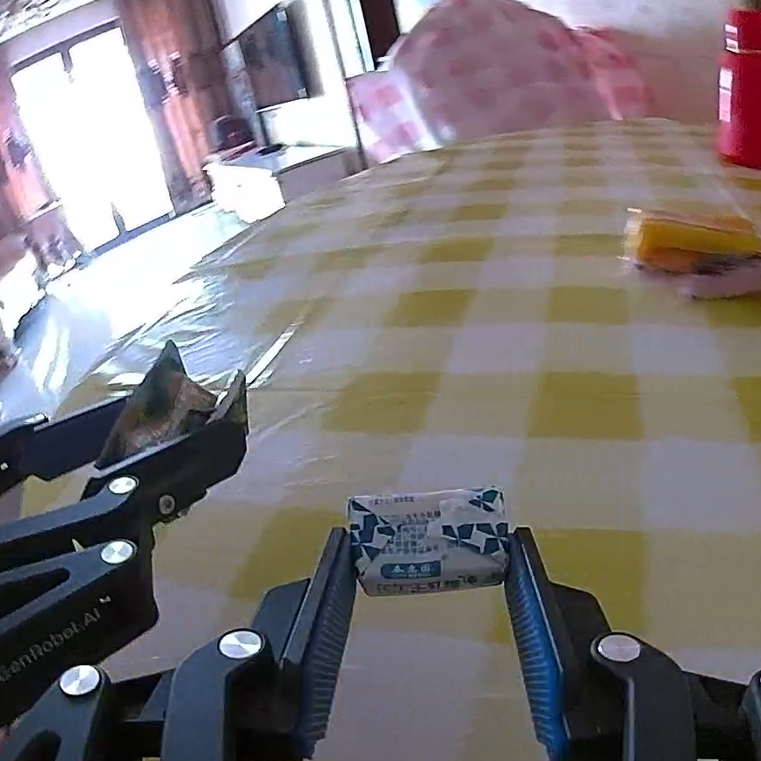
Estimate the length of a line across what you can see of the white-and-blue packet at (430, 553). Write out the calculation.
True span ≈ 2.2 cm
Endpoints: (426, 492), (433, 592)
Span in the image = sqrt((433 - 426)^2 + (592 - 492)^2) = 100 px
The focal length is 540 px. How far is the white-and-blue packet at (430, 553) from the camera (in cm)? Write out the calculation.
Depth = focal length * true span / span in the image = 540 * 2.2 / 100 = 11.9 cm
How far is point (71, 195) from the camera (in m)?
3.89
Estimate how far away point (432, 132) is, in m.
1.18
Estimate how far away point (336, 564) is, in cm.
10.5
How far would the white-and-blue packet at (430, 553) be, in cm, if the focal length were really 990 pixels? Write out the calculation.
Depth = focal length * true span / span in the image = 990 * 2.2 / 100 = 21.8 cm
